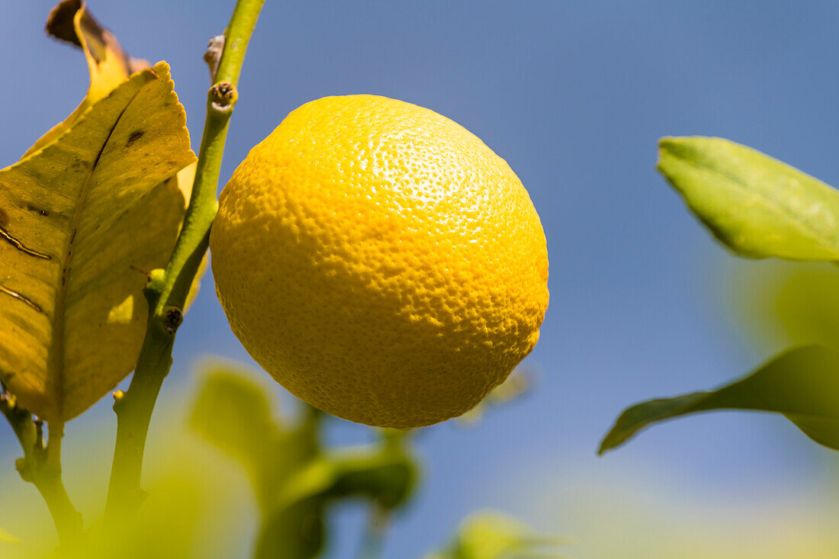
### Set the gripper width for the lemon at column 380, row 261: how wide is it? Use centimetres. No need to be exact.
Around 7 cm.

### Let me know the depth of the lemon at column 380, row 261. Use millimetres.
Around 212 mm.

